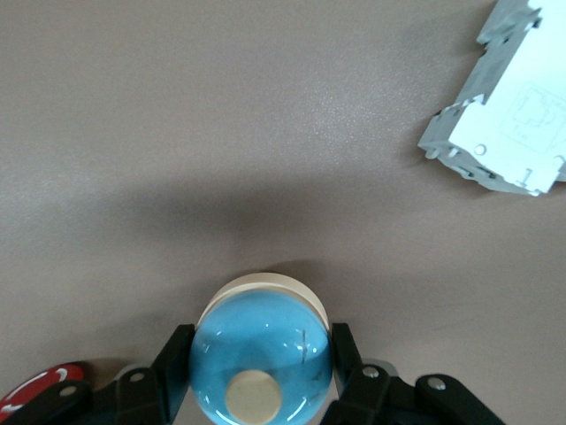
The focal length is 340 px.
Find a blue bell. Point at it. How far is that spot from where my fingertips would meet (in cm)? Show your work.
Where the fingertips would meet: at (262, 338), depth ≈ 16.4 cm
Blue bell: at (261, 359), depth ≈ 12.2 cm
Forward = object depth - fingertip depth = 12.2 - 16.4 = -4.2 cm
Right of the fingertips ≈ 0.2 cm
Down from the fingertips ≈ -0.8 cm
Straight-line distance = √(forward² + right² + down²) = √((-4.2)² + 0.2² + (-0.8)²) = 4.3 cm
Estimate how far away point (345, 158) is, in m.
0.16
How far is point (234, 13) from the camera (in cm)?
15.2
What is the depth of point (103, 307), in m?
0.17
